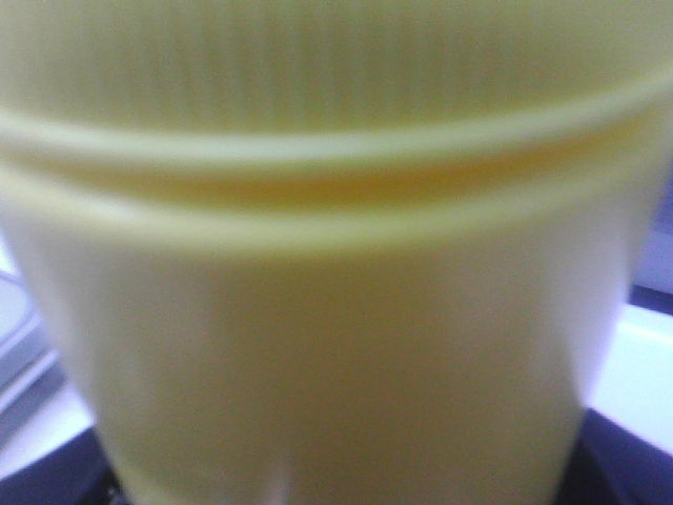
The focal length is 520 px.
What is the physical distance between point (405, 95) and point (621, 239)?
8.6cm

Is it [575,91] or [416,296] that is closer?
[416,296]

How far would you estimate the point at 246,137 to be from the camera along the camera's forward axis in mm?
170

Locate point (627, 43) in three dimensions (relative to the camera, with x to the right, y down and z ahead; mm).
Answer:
(101, -67, 179)

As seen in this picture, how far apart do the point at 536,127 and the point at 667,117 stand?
5.2cm

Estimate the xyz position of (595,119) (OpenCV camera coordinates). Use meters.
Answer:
(0.089, -0.041, 0.177)

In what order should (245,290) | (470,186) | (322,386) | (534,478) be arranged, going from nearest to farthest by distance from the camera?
(534,478), (322,386), (245,290), (470,186)

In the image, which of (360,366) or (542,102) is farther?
(542,102)

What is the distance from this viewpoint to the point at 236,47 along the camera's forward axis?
0.191 m

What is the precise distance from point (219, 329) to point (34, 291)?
0.226 ft

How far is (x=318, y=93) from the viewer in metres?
0.187

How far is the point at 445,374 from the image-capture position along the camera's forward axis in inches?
3.75

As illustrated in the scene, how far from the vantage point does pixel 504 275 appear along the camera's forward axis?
0.133 m

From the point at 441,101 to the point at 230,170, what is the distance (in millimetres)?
77

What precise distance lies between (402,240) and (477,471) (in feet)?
0.231

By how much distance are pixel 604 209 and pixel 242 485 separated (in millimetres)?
143

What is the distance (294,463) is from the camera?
8.2cm

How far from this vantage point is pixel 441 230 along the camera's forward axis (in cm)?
13.4

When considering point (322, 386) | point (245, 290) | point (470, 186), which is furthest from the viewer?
point (470, 186)

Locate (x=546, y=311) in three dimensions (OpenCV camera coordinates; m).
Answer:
(0.057, 0.019, 0.139)

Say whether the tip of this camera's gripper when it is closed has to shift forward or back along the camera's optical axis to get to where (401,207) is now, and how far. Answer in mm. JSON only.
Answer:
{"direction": "forward", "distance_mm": 28}

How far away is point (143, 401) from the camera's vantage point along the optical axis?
112 millimetres

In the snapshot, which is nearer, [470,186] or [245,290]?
[245,290]

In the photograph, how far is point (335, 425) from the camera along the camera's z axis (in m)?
0.092

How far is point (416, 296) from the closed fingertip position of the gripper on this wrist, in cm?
2.5

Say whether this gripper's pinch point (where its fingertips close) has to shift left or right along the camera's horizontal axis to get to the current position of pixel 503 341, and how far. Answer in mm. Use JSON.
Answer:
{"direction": "right", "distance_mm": 37}

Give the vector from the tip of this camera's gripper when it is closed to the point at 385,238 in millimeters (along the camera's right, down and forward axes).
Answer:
(10, -32, 15)
